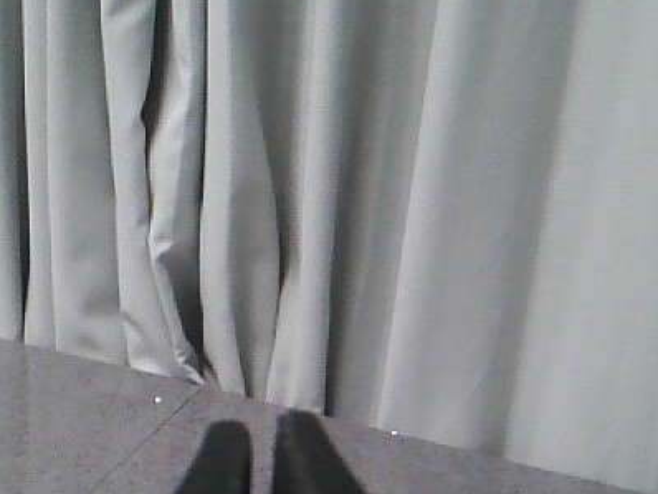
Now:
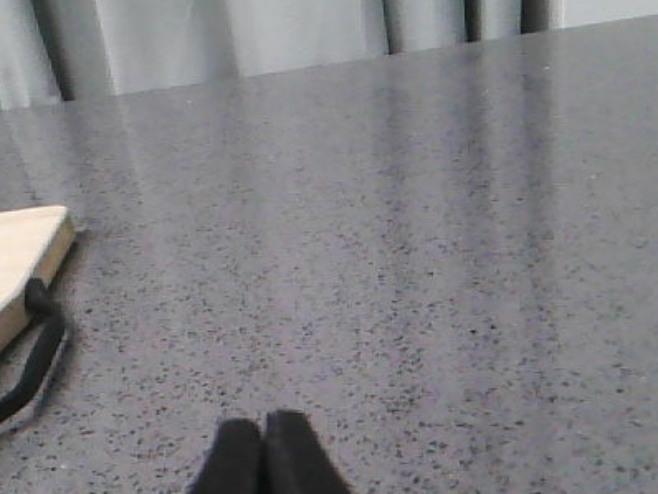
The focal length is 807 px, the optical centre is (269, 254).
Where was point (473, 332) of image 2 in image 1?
out of view
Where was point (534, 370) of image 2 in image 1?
out of view
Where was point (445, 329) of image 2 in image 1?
out of view
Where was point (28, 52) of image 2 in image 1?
[310, 363]
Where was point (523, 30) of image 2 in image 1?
out of view
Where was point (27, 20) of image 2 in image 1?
[319, 337]
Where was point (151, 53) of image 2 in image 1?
[425, 405]
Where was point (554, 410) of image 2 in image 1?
out of view
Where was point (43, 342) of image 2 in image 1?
out of view
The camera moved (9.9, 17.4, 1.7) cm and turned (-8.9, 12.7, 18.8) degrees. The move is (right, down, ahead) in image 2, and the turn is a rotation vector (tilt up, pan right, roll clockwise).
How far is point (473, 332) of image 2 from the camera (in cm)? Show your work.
In image 1: out of view, so can't triangulate
Estimated depth ≈ 29.0 cm
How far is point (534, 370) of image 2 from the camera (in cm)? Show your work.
In image 1: out of view, so can't triangulate
Estimated depth ≈ 26.4 cm
